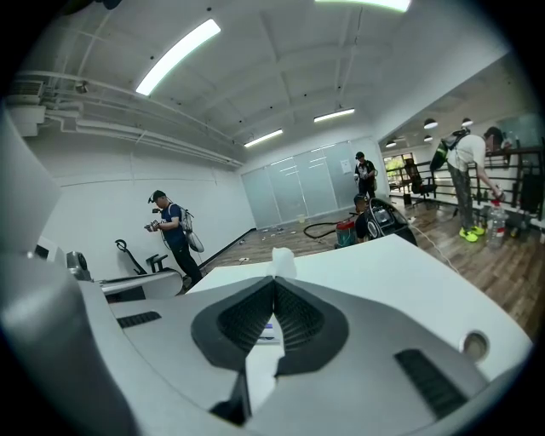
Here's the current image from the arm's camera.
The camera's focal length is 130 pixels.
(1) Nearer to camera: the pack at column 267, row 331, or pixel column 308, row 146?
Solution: pack at column 267, row 331
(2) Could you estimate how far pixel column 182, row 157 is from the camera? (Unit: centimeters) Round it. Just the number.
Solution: 273
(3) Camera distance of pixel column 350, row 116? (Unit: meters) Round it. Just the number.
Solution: 3.50
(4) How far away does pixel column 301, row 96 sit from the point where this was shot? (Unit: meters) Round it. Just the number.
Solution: 2.83
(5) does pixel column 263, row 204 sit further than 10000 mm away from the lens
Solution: nope
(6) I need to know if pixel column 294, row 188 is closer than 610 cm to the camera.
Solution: yep
